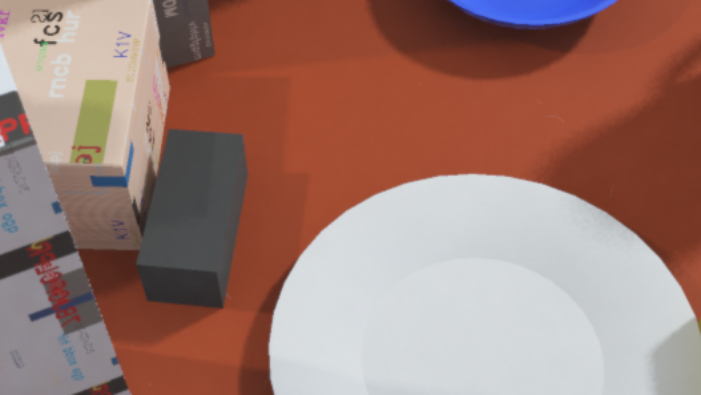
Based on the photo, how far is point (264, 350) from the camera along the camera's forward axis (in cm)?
48.8

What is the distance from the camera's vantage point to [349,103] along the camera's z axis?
1.862 ft

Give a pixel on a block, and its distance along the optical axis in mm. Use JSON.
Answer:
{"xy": [193, 218], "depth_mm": 489}

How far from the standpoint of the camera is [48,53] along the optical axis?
497 millimetres

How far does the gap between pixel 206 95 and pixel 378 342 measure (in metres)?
0.166

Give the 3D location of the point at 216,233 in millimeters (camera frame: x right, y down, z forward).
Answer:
(-58, 15, 485)

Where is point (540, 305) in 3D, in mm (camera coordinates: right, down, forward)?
(83, 47, 497)

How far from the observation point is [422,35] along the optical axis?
0.594 meters

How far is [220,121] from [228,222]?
8.4 centimetres

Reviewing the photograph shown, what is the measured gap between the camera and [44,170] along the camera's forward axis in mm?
289

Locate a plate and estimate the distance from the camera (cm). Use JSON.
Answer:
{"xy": [488, 367], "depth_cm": 48.0}

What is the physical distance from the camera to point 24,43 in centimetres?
50.1

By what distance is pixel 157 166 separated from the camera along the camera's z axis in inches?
21.37

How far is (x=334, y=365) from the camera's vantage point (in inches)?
18.65
